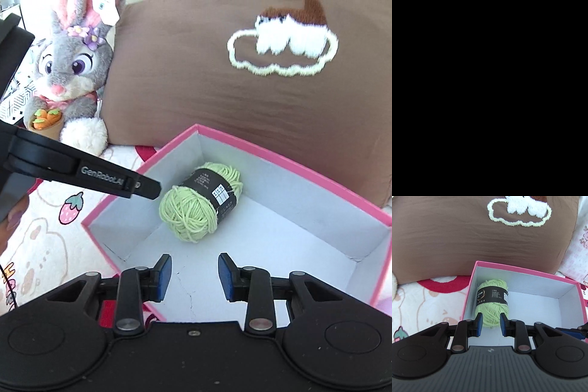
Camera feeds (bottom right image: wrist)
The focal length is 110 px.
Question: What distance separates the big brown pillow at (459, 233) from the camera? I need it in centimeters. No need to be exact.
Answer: Around 23 cm.

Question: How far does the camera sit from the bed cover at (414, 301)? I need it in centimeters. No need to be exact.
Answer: Roughly 28 cm from the viewpoint.

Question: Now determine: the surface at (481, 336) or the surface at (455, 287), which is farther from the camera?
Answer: The surface at (455, 287), it's more distant.

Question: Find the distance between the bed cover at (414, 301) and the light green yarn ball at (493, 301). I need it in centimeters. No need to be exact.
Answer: Looks like 24 cm.

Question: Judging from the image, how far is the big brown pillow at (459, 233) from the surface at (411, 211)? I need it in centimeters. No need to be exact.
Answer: roughly 16 cm

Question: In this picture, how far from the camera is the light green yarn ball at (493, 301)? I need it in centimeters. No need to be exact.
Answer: Approximately 23 cm.

